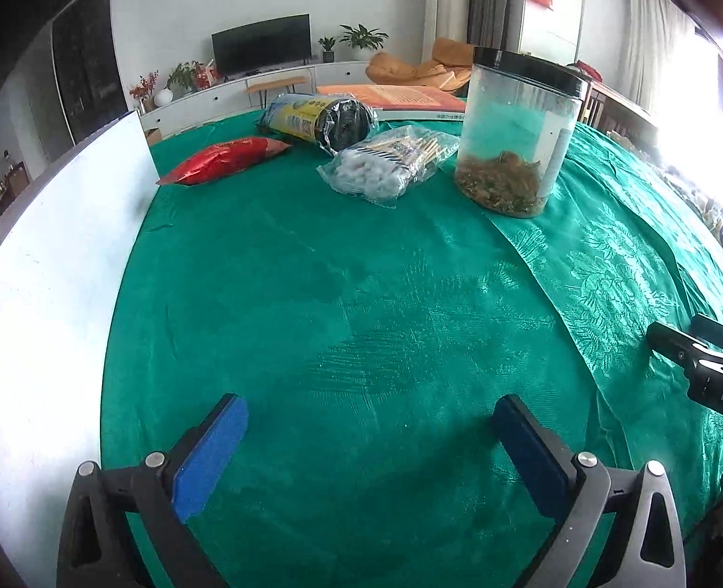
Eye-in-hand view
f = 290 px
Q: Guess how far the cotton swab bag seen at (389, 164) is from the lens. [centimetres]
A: About 18.9 centimeters.
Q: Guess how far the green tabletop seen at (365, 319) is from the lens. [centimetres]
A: About 13.9 centimeters.
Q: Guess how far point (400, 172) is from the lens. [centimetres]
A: About 18.8 centimeters.
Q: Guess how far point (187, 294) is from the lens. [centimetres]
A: About 15.2 centimeters.
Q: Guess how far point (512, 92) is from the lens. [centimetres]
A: About 13.3 centimeters.
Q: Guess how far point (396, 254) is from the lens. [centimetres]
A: About 16.7 centimeters.
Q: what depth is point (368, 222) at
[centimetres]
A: Looks like 18.7 centimeters.
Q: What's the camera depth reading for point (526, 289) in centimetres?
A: It's roughly 14.9 centimeters from the lens.
